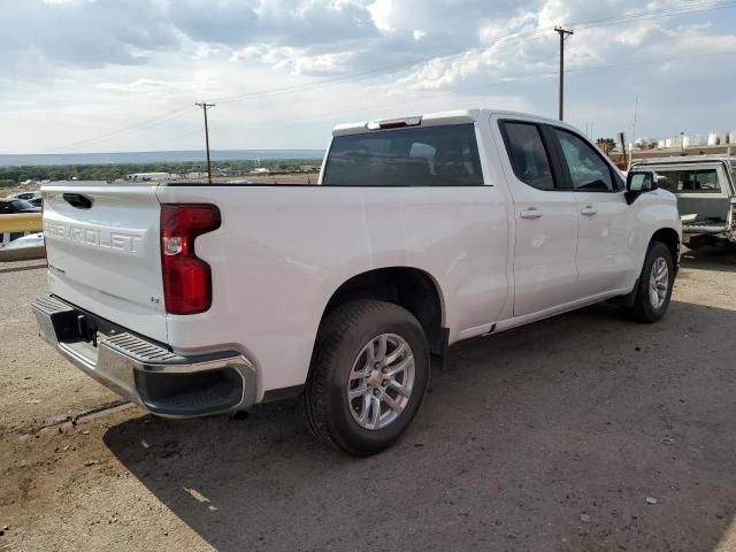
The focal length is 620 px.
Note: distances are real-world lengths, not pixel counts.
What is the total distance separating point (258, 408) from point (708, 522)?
270 centimetres

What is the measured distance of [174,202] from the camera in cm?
259

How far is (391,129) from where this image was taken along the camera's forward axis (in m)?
4.78

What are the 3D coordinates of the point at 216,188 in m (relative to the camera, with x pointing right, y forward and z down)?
(-0.65, 2.67, -0.38)

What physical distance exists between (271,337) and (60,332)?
138 cm

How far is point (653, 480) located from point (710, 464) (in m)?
0.42

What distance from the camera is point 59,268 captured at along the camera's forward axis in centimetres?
362

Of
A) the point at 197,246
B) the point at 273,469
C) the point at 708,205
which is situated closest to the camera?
the point at 197,246

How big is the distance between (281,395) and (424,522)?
2.92 ft

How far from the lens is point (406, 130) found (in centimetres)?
466

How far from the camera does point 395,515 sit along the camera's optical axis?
2895 mm

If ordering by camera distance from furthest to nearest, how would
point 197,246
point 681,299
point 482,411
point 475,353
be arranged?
point 681,299 → point 475,353 → point 482,411 → point 197,246

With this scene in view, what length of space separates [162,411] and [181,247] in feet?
2.33

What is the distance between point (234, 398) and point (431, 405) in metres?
1.81

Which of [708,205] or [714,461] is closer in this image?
[714,461]

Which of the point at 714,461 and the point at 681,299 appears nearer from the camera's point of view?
the point at 714,461

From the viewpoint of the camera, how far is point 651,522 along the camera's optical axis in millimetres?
2807

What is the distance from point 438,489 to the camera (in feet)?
10.2

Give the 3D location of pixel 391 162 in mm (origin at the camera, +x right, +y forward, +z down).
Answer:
(178, 4668, -853)

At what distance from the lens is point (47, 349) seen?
17.9ft

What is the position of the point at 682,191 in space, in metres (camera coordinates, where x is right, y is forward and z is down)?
(5.49, 10.81, -1.47)

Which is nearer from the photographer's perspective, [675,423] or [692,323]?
[675,423]

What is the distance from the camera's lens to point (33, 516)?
2.93 m
